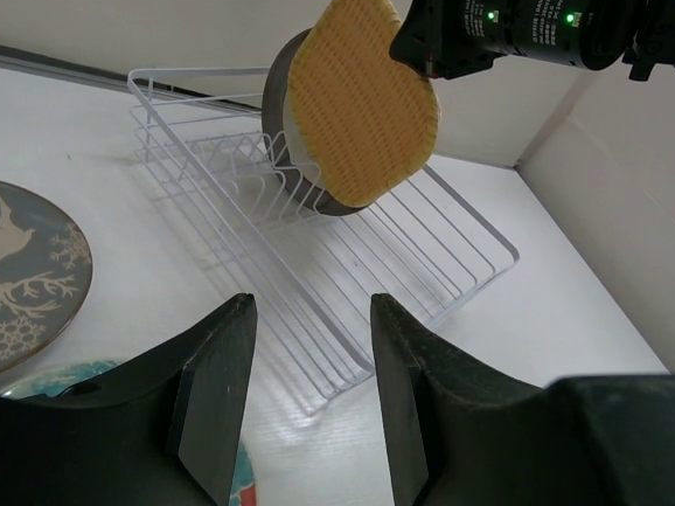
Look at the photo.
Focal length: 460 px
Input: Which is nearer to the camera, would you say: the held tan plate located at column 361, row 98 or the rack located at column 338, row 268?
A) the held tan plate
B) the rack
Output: A
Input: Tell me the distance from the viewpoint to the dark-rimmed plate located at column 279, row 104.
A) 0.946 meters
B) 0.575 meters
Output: B
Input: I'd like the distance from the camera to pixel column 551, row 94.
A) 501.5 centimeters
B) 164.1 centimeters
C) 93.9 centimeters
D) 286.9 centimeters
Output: C
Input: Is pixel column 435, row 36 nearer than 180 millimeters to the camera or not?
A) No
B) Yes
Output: A
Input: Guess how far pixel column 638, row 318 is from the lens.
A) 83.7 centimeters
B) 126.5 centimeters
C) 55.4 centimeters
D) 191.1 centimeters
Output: A
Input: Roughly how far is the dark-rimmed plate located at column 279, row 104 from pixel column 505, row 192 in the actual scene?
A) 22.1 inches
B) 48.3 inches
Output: A
